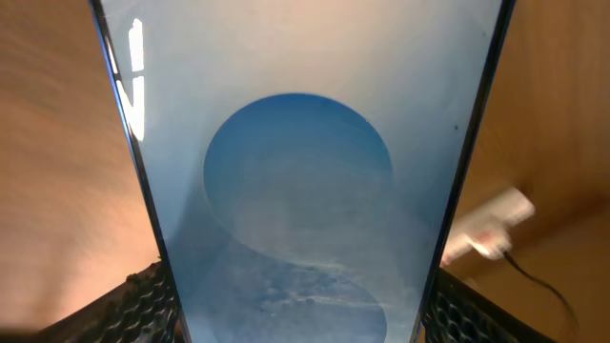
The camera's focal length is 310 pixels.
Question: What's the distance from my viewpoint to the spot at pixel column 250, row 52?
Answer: 0.062 metres

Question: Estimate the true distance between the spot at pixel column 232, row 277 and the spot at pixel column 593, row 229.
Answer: 0.953 metres

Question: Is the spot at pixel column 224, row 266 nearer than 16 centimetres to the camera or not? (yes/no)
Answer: Yes

